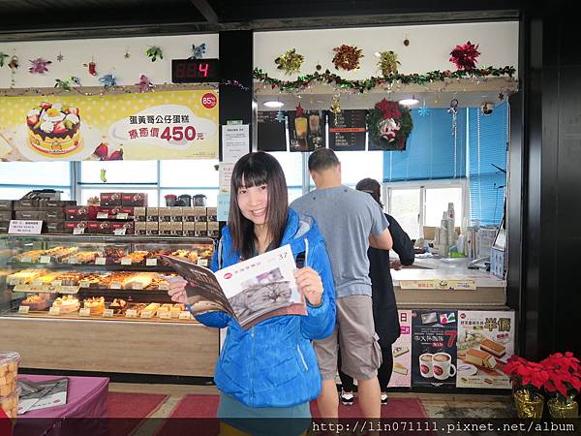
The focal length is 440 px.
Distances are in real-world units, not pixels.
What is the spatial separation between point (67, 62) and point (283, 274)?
383cm

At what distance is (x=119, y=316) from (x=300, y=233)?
2988mm

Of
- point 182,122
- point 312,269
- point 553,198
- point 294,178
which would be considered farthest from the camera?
point 294,178

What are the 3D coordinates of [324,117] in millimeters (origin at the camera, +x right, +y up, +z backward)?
(361, 1052, -4668)

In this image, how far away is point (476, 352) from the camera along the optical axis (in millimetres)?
3764

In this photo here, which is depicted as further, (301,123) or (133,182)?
(133,182)

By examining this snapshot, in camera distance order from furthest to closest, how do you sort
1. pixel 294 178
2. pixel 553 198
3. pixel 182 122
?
pixel 294 178, pixel 182 122, pixel 553 198

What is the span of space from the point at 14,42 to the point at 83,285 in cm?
246

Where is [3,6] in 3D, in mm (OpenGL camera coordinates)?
(-2589, 1908, -4008)

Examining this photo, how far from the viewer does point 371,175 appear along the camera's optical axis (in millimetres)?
8305

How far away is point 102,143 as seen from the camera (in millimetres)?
4188

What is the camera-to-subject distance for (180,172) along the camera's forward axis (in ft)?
30.3

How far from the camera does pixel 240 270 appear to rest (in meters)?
1.51

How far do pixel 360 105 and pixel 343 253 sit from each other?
213 centimetres

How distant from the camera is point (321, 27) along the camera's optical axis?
397 cm

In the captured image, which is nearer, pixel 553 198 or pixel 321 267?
pixel 321 267

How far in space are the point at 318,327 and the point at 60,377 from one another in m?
1.34

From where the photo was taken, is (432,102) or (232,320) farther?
(432,102)

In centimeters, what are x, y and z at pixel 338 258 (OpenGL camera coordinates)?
(29, -25, -273)

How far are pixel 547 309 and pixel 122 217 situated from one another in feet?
12.2

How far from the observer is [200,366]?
387 cm

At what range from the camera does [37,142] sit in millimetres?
4258

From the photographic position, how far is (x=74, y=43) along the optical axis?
13.9 ft
